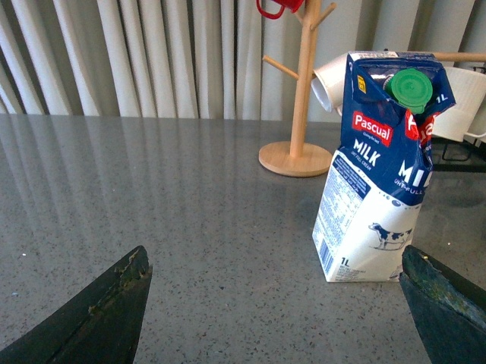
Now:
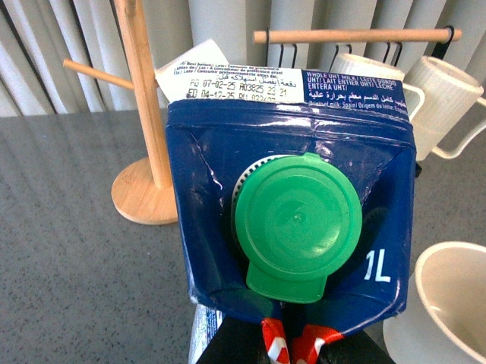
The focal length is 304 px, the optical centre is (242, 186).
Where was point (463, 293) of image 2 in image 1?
out of view
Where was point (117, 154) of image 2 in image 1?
[252, 141]
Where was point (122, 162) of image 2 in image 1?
[258, 145]
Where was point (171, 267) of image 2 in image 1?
[311, 198]
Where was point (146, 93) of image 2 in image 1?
[306, 81]
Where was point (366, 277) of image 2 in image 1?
moved
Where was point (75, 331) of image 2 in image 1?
[254, 218]
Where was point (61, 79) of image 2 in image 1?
[213, 91]
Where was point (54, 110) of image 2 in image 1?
[199, 115]
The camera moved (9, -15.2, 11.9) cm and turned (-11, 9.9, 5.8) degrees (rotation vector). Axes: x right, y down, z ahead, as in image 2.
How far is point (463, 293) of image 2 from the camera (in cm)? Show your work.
Match in image 1: out of view, so can't triangulate
Estimated depth ≈ 24.2 cm
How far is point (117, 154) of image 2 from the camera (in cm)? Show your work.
Match in image 1: (252, 141)
Lens distortion: small
Without the rotation = (252, 141) rotated by (11, -9.9, -5.8) degrees = (190, 80)
Shift in y = 80 − 154 = -74 px
Pixels from centre = 80 − 186 = -106 px
Depth = (focal length × move down − pixels from centre × move ahead) / shift = (304 × (-15.2) − (-106) × 11.9) / (-74) = (-4620.8 − (-1261.4)) / (-74) = -3359.4 / (-74) = 45.4 cm
